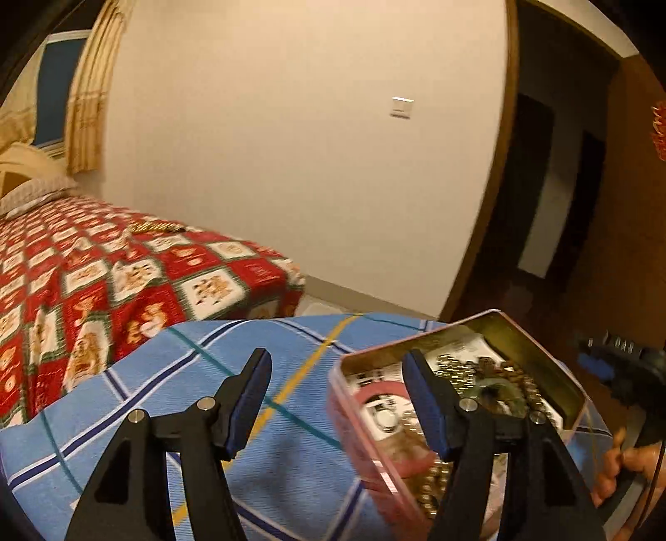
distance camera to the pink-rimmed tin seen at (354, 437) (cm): 12.7
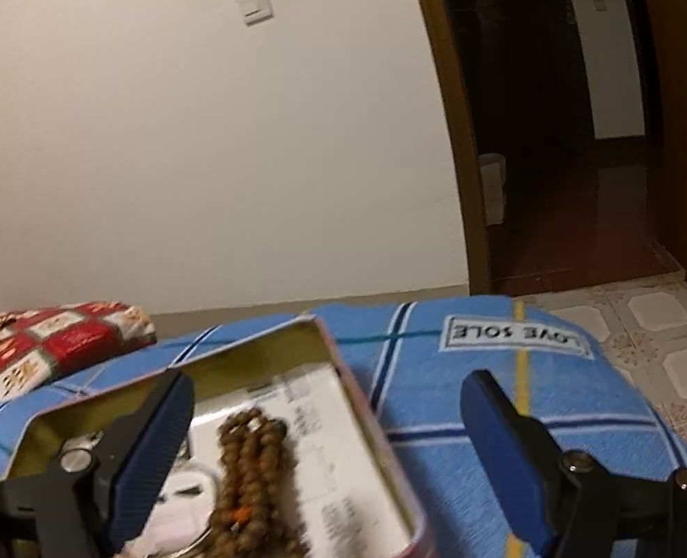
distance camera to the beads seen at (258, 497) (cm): 15.4
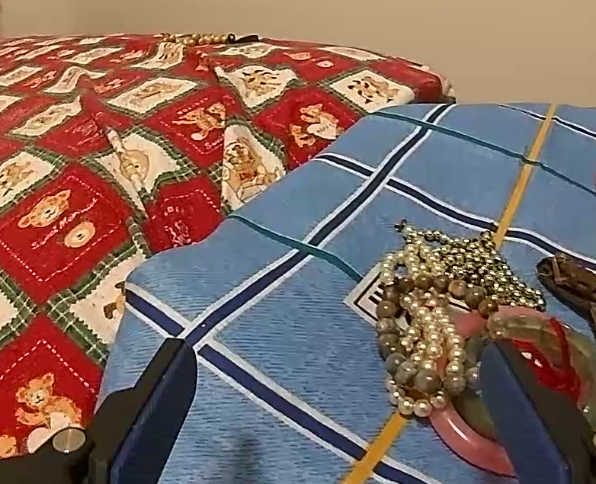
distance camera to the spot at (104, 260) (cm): 24.7
